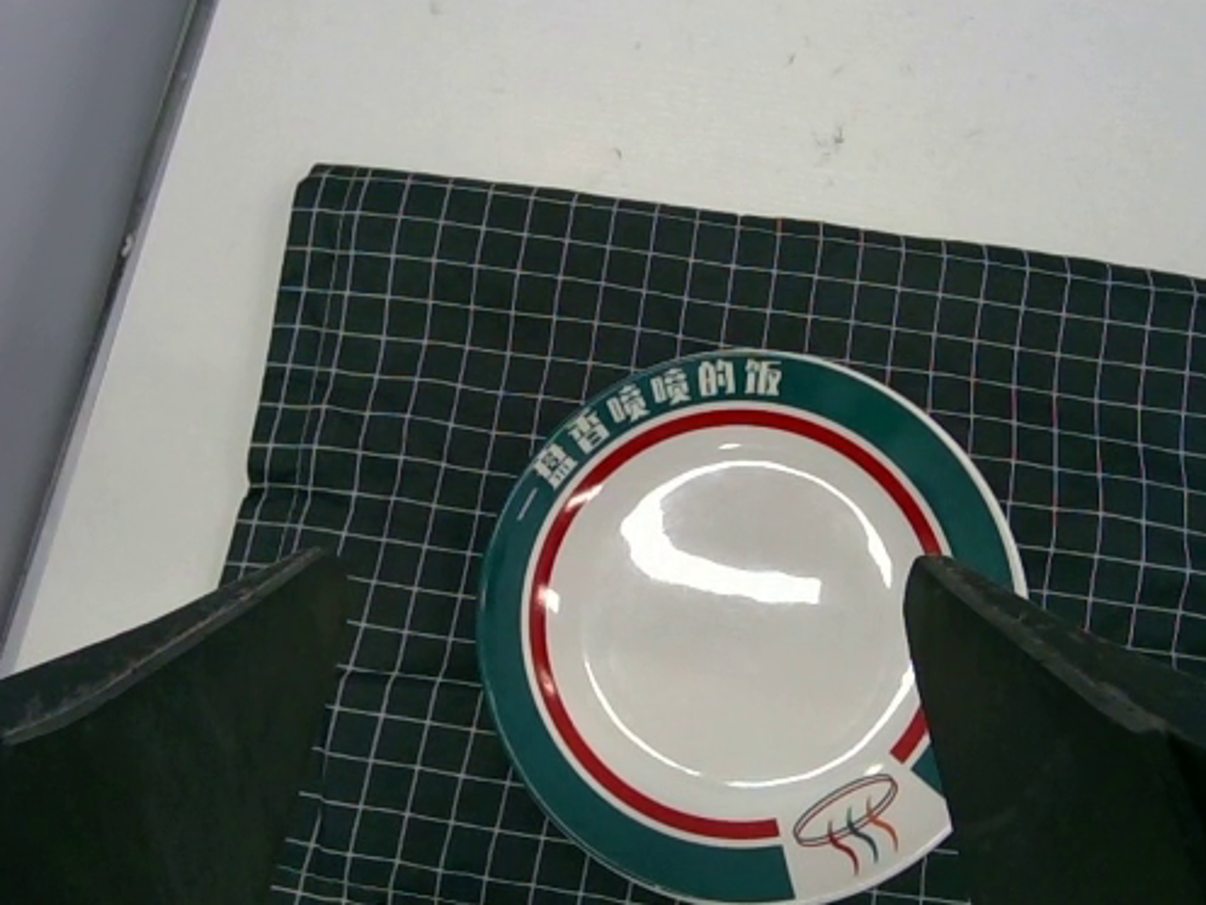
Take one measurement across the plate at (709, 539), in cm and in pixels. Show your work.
True span ≈ 19.5 cm
Edge pixels: (656, 887), (822, 362)
Span in pixels = √((822 − 656)² + (887 − 362)²) = 551 px
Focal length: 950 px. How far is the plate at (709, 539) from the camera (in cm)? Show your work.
Distance from the camera = focal length × true span ÷ span in pixels = 950 × 19.5 ÷ 551 = 33.6 cm
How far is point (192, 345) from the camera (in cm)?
38.6
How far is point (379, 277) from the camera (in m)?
0.379
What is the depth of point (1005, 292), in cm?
37.9
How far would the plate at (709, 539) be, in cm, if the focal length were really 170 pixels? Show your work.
Distance from the camera = focal length × true span ÷ span in pixels = 170 × 19.5 ÷ 551 = 6.0 cm
